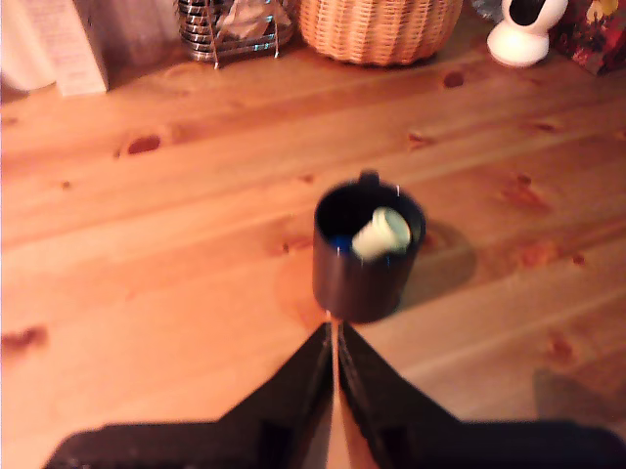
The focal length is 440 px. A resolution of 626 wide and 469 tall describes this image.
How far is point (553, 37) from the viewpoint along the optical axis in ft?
2.123

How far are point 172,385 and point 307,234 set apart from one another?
0.589ft

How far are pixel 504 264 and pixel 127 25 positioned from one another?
540 millimetres

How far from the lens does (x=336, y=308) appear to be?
1.184ft

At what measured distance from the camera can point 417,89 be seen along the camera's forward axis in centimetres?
58.4

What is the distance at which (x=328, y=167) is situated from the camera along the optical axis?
1.612 feet

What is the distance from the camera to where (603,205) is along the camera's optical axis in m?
0.466

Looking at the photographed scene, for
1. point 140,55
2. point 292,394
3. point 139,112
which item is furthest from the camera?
point 140,55

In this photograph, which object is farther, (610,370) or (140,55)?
(140,55)

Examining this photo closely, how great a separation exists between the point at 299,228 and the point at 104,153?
240mm

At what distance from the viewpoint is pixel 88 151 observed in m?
0.496

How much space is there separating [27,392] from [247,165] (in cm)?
28.7

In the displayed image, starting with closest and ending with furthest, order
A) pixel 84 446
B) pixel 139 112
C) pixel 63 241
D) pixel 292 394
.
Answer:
pixel 84 446, pixel 292 394, pixel 63 241, pixel 139 112

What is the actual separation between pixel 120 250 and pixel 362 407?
0.380m

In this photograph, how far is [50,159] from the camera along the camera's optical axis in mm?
487

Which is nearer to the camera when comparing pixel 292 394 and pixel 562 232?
pixel 292 394

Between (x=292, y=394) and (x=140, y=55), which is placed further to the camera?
(x=140, y=55)

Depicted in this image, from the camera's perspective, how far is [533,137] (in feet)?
1.742

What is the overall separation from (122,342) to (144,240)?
0.338ft

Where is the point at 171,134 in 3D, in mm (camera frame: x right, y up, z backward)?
(-162, 117, -517)

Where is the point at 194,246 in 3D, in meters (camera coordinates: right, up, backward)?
(-0.111, -0.011, -0.421)

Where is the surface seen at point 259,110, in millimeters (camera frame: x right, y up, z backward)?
(-64, 153, -549)

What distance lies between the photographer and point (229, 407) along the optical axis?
332 millimetres
